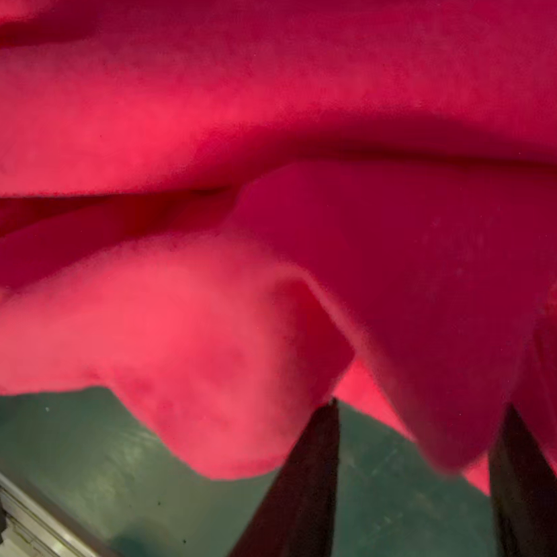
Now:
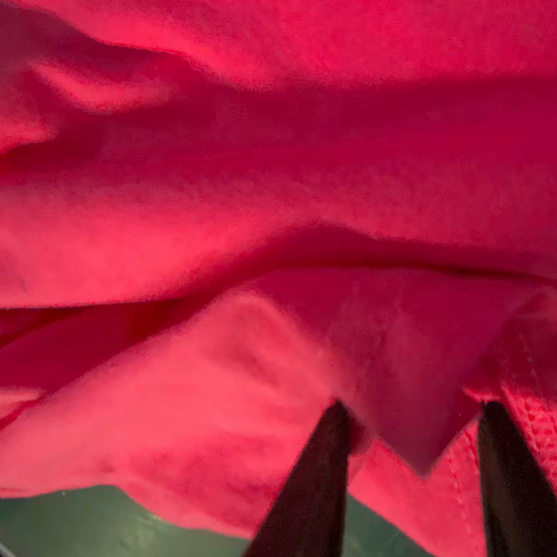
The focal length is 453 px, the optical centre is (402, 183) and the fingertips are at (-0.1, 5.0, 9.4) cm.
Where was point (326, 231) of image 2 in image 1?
[353, 118]
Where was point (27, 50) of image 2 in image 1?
out of view
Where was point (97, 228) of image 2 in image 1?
[89, 101]
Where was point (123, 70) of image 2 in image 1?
out of view
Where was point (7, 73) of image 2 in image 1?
out of view
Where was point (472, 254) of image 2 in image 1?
[525, 145]
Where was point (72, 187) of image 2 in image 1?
[61, 54]
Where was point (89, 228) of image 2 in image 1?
[79, 101]
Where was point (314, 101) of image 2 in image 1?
out of view
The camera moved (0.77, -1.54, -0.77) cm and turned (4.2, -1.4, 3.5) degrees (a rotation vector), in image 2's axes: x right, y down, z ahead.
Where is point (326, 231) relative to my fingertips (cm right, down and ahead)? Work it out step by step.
Same point in image 1: (353, 118)
Lens distortion: small
Corrected for the turn = (353, 118) rotated by (-4.2, 1.4, -3.5) degrees = (362, 154)
Disparity in y = 154 - 231 = -77 px
Pixels from centre = 154 - 183 = -29 px
Depth = (focal length * move down - pixels from centre * move ahead) / disparity = (453 * (-1.54) - (-29) * (-0.77)) / (-77) = (-697.62 - 22.33) / (-77) = -719.95 / (-77) = 9.4 cm
Right of the camera = (x - centre x) * depth / focal length = (326 - 402) * 9.4 / 453 = -1.6 cm
Down from the camera = (y - centre y) * depth / focal length = (231 - 183) * 9.4 / 453 = 1.0 cm
From the fingertips = (right, down, depth) - fingertips = (-1.6, 1.0, 9.4) - (-0.1, 5.0, 9.4) = (-1.5, -4.0, 0.0) cm
Between the fingers? no
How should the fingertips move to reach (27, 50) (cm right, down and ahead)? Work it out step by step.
Same point in image 1: out of view, so can't triangulate
Depth ~ 10.8 cm
Right of the camera ~ -9.0 cm
Down from the camera ~ -3.0 cm
From the fingertips = (right, down, depth) - fingertips = (-9.0, -3.0, 10.8) - (-0.1, 5.0, 9.4) = (-8.9, -8.0, 1.4) cm
Between the fingers? no
